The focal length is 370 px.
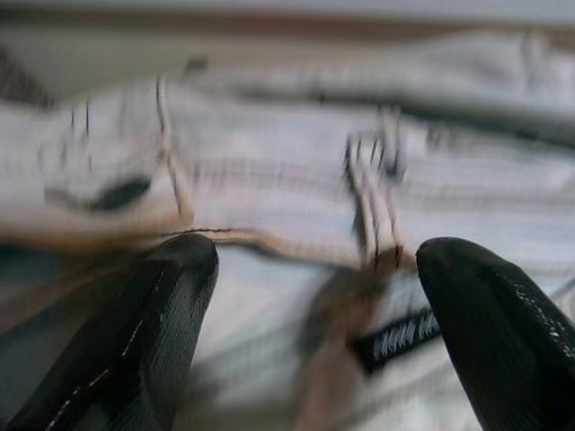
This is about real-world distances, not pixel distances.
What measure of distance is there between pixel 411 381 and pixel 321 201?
62mm

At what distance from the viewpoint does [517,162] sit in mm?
142

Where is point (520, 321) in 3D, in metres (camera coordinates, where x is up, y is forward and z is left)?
(-0.019, 0.063, -0.040)

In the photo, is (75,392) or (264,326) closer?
(75,392)

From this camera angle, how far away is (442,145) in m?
0.143

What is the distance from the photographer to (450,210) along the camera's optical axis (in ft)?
0.434

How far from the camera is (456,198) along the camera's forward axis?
0.440 feet

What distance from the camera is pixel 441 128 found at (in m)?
0.150

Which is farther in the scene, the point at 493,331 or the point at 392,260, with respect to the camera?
the point at 392,260

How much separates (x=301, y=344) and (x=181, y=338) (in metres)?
0.044

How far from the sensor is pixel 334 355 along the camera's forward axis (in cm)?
11.0

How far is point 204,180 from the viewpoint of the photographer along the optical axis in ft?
0.402

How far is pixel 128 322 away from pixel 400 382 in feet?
0.274

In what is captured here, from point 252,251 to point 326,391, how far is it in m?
0.047

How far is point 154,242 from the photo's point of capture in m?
0.104

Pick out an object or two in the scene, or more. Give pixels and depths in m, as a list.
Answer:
- fabric (287, 188): 0.121 m

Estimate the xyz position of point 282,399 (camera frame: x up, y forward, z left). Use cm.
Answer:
(-5.4, 10.6, 0.2)

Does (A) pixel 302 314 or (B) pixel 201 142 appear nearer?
(A) pixel 302 314
